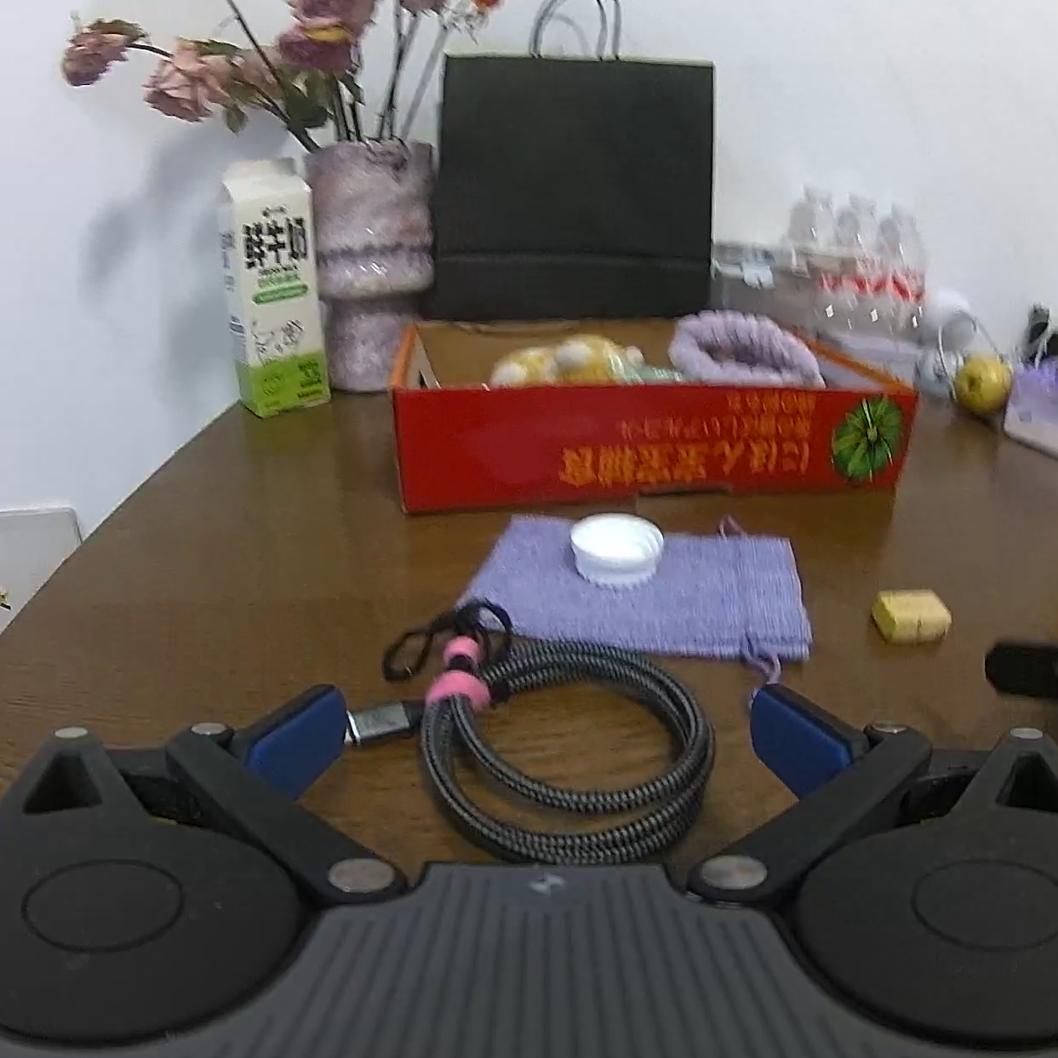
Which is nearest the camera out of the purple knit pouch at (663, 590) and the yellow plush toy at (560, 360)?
the purple knit pouch
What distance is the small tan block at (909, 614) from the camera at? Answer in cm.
24.1 centimeters
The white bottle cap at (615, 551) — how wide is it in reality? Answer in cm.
4.0 centimeters
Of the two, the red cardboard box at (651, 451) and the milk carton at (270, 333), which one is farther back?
the milk carton
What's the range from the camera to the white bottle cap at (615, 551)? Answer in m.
0.277 meters
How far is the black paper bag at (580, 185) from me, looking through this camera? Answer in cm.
51.7 centimeters
